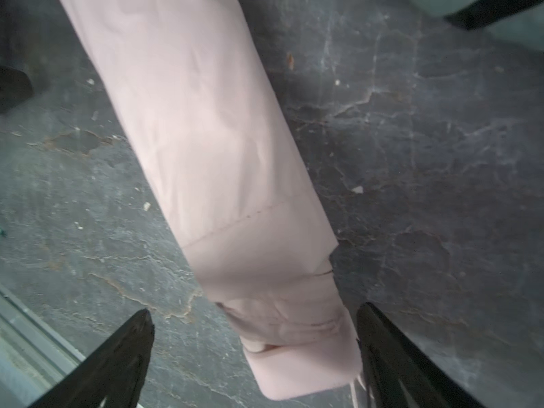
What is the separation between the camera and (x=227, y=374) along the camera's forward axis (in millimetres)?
154

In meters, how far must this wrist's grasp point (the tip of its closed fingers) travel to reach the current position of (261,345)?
0.009

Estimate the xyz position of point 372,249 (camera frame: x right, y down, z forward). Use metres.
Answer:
(0.048, 0.020, 0.116)

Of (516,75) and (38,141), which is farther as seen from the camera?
(38,141)

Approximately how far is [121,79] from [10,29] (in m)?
0.175

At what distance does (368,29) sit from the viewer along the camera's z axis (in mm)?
101

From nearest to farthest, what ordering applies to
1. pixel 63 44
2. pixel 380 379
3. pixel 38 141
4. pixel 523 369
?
1. pixel 380 379
2. pixel 523 369
3. pixel 63 44
4. pixel 38 141

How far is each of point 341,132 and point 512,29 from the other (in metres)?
0.060

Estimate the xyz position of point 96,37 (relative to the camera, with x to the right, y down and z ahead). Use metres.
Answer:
(-0.076, -0.067, 0.090)

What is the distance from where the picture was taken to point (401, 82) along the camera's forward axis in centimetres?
10.1

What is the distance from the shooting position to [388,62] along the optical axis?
0.331 feet

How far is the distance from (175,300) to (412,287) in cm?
14.2

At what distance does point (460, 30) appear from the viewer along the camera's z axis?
93 mm

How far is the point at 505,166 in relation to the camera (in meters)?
0.098

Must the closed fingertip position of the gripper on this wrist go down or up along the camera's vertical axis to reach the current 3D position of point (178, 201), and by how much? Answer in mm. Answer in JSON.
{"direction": "up", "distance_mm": 49}

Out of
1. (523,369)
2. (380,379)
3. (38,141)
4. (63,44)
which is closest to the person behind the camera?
(380,379)

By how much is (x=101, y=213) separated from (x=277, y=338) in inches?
6.05

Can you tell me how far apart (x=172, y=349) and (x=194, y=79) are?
17.0 cm

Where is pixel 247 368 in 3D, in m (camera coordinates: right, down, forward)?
(-0.016, 0.098, 0.148)

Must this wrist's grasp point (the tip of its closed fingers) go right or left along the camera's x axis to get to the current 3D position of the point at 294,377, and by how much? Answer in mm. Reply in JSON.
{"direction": "right", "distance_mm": 17}

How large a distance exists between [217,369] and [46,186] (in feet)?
0.636

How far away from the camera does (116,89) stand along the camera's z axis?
9.2 centimetres

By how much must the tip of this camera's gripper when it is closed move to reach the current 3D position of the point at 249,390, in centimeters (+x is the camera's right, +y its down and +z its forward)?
(-0.7, 6.5, 5.5)

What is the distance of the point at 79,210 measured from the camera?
168mm

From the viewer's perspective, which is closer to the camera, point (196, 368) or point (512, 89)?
point (512, 89)

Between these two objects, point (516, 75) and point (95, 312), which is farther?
point (95, 312)

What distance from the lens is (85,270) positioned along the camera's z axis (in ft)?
0.583
